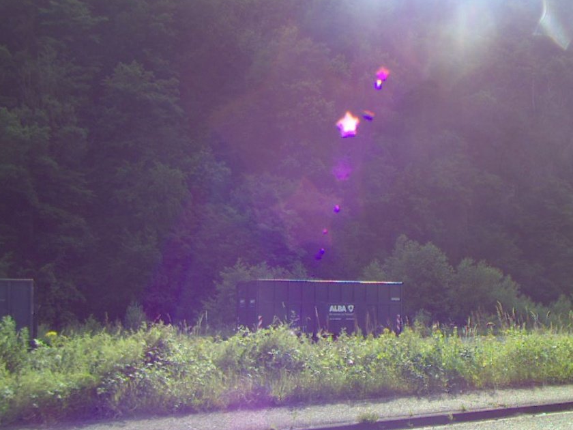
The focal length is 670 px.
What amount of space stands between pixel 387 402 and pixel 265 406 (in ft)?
4.80

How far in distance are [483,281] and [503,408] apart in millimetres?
39937

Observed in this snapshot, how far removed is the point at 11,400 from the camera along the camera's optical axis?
6.65 meters

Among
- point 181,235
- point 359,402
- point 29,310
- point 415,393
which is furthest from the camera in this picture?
point 181,235

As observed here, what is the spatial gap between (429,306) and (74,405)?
39.7 m

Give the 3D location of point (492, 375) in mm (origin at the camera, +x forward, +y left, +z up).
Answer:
(9745, -3064, -2289)

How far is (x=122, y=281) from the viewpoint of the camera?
76817 millimetres

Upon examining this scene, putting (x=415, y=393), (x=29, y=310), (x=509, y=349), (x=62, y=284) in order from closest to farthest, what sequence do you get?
(x=415, y=393), (x=509, y=349), (x=29, y=310), (x=62, y=284)

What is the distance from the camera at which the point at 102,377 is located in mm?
7117

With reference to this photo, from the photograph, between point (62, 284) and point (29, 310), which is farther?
point (62, 284)

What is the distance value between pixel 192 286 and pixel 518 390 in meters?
70.9

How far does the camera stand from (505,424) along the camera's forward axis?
22.5ft

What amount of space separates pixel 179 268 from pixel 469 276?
38.8 metres

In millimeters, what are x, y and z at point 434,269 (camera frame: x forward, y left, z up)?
(45493, -10143, -3567)

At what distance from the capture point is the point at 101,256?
262 ft

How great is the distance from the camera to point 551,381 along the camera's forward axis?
942 cm

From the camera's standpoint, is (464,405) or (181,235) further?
(181,235)

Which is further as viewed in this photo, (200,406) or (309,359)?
(309,359)

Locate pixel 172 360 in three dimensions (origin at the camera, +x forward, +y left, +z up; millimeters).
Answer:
(8284, 1413, -1743)

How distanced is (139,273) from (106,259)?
29.0ft

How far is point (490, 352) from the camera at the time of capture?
10.5m

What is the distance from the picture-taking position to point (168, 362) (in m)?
8.23

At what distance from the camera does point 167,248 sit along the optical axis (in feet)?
252
